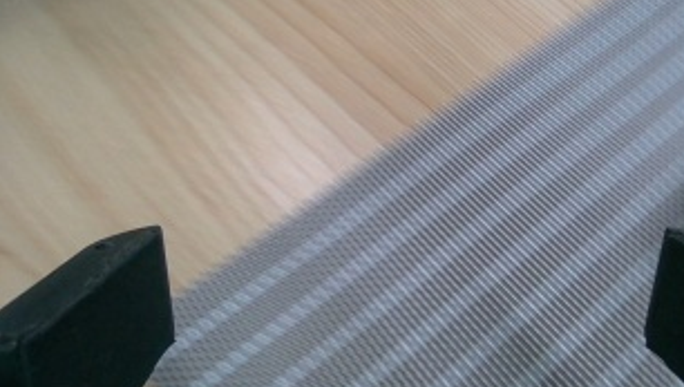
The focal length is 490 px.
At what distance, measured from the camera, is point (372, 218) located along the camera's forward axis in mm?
143

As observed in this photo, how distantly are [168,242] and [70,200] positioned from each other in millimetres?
37

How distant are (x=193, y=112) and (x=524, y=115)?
0.110 m

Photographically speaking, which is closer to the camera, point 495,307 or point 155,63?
point 495,307

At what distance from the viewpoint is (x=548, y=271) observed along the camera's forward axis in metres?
0.131

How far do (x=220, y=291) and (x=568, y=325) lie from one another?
3.70 inches

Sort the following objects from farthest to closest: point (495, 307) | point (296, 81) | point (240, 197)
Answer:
1. point (296, 81)
2. point (240, 197)
3. point (495, 307)

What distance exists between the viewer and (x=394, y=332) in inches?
4.93

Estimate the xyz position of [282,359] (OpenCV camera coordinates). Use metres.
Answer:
(-0.015, 0.043, 0.123)

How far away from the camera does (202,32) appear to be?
187mm

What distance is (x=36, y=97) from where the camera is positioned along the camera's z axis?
175 millimetres

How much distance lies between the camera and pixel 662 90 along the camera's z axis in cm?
16.0

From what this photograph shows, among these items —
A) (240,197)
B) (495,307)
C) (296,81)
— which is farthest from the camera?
(296,81)

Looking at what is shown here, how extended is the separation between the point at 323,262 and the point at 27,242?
0.290 feet

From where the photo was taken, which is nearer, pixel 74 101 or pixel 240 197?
pixel 240 197

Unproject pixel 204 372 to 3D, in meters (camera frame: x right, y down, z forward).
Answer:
(-0.035, 0.046, 0.123)

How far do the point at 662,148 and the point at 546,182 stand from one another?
4.1 centimetres

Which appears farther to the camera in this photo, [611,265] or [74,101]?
[74,101]

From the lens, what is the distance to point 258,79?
17.3 cm

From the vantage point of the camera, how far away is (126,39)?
7.36 inches

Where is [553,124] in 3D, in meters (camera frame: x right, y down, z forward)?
(0.069, -0.022, 0.156)

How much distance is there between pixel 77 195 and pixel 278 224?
65 mm

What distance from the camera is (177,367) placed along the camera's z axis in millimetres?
124
